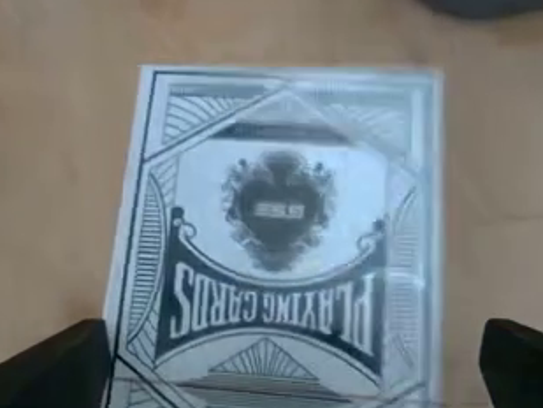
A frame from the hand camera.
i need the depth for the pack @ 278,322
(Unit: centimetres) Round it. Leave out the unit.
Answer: 11
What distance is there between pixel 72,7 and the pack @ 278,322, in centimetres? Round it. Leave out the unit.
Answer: 9
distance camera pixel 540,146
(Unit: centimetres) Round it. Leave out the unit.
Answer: 14
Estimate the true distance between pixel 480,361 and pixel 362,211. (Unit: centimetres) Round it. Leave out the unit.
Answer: 4
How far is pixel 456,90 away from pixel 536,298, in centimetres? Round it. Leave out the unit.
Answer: 5
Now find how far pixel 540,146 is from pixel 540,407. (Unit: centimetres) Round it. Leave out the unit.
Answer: 7
